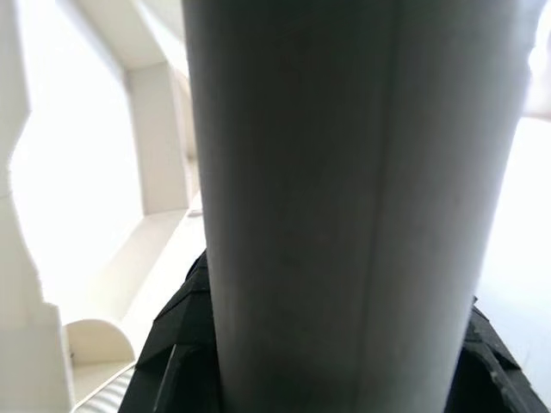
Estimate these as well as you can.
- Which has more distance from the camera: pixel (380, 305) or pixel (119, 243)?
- The farther one is pixel (119, 243).
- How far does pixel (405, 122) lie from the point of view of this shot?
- It's 0.045 m away.
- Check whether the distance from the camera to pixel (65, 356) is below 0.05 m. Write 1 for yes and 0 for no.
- 0
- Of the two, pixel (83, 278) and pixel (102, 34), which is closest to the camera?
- Pixel (83, 278) is nearer the lens.
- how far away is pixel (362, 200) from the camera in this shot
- 0.048 m.
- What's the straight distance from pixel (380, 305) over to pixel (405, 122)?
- I'd say 0.028 m.
